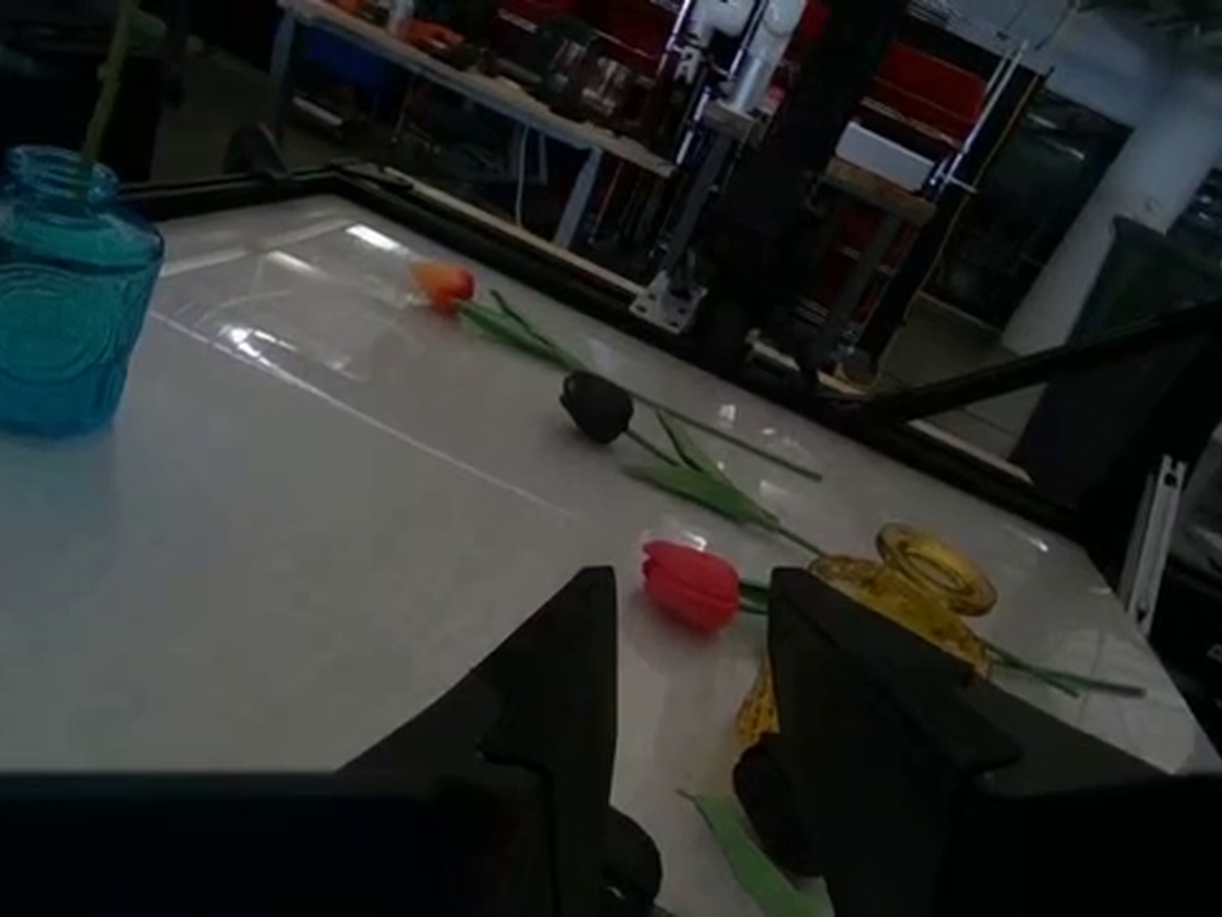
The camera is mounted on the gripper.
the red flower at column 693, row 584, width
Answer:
4.5 centimetres
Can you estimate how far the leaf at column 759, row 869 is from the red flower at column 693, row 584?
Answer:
13.0 centimetres
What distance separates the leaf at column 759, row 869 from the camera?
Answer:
26.5 centimetres
